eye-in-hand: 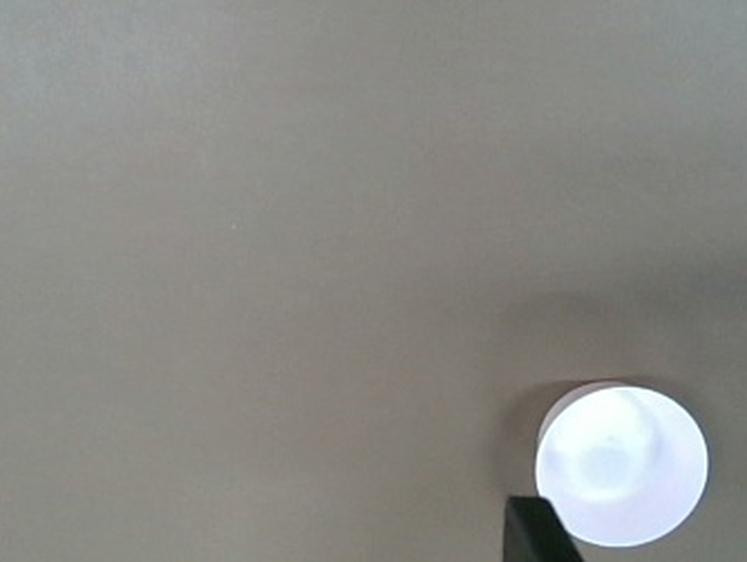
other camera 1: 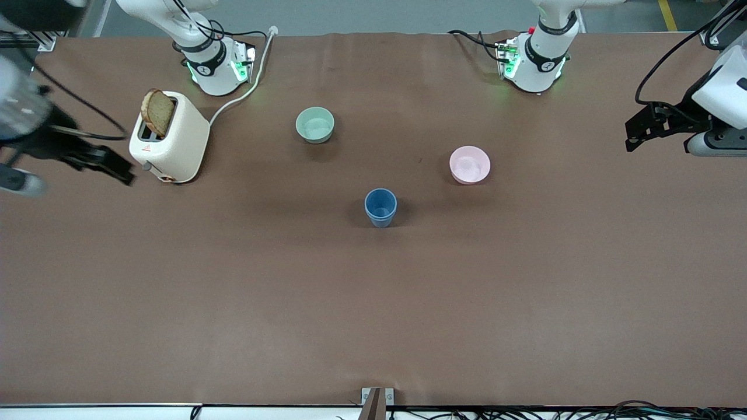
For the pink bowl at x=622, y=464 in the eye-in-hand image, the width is 0.121 m.
